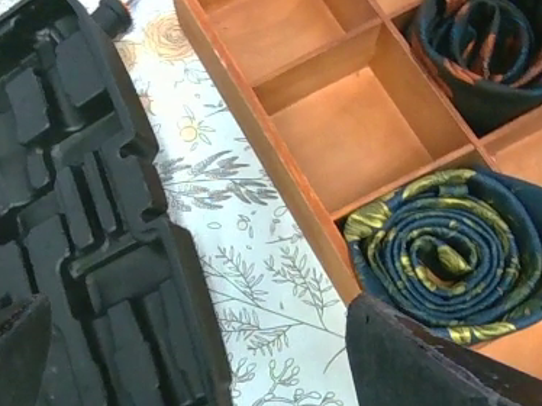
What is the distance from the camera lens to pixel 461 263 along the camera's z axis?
0.951 feet

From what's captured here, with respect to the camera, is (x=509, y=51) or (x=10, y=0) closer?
(x=509, y=51)

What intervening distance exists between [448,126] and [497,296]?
9.1 cm

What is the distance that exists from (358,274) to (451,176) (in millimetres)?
66

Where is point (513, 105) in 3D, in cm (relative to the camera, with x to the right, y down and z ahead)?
(11.4, -4.6, 28.8)

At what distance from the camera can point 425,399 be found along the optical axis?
99 millimetres

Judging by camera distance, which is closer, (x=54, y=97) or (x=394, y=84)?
(x=54, y=97)

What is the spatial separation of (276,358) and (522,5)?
224mm

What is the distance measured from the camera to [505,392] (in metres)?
0.086

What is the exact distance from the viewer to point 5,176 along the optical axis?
297 millimetres

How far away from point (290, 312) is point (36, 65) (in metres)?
0.194

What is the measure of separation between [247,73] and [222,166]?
6.2cm

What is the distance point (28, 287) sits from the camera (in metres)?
0.275

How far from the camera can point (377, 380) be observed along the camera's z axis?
0.410ft

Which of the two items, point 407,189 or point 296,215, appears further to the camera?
point 296,215

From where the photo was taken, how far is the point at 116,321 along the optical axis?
265 mm

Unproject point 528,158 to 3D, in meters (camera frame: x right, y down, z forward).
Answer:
(0.144, -0.024, 0.343)

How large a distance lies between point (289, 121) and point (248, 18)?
7.7 centimetres

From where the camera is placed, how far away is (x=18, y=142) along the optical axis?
0.971ft

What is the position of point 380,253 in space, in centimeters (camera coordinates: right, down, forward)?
(5.2, 2.4, 28.0)

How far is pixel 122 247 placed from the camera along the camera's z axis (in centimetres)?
26.8

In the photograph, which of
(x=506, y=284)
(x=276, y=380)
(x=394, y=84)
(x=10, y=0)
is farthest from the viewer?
(x=10, y=0)

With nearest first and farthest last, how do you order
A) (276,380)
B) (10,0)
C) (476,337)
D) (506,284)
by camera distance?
(476,337) < (506,284) < (276,380) < (10,0)
